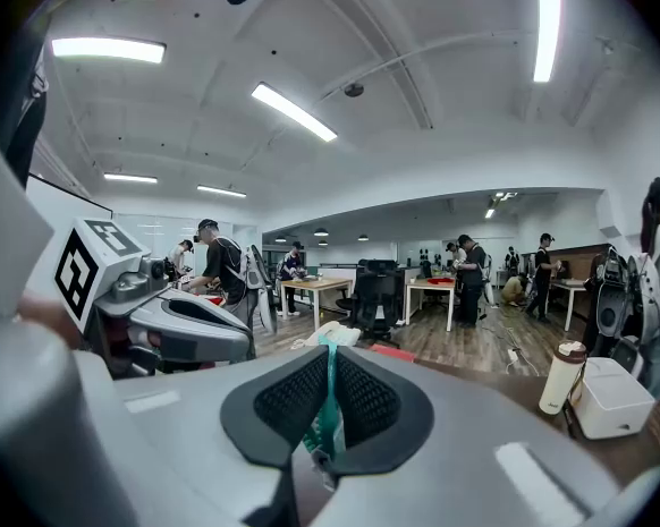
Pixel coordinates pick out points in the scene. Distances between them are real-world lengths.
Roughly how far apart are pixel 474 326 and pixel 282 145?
5.186m

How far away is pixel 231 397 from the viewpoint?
4.3cm

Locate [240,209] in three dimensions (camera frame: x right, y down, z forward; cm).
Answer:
(-298.9, -182.7, 525.0)

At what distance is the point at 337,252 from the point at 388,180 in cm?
342.0

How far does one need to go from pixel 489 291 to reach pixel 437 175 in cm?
215.6

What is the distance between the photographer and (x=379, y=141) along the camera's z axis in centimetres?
283.8

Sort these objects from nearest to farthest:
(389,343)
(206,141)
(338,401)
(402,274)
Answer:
(338,401) → (402,274) → (389,343) → (206,141)

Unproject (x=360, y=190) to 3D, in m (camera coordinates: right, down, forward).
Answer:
(0.600, -1.468, 3.259)

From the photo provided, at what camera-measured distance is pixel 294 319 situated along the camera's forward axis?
11.222ft

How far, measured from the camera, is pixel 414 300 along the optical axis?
3.226 metres

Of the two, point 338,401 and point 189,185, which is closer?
point 338,401

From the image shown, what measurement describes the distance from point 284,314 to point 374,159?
3.612 m

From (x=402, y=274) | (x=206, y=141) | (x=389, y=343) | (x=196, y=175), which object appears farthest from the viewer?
(x=196, y=175)

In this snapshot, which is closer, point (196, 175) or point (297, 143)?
point (297, 143)

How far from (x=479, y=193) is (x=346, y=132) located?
8.515 ft

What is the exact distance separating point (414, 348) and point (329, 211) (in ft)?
10.363

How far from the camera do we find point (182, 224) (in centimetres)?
404.5

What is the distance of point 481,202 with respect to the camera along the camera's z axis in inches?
162.83

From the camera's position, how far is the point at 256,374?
0.062 m

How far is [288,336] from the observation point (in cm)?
260.3

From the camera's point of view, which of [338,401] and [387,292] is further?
[387,292]

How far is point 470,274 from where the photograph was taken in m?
2.365

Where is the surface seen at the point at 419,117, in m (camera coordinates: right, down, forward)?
(1.439, -2.416, 2.090)
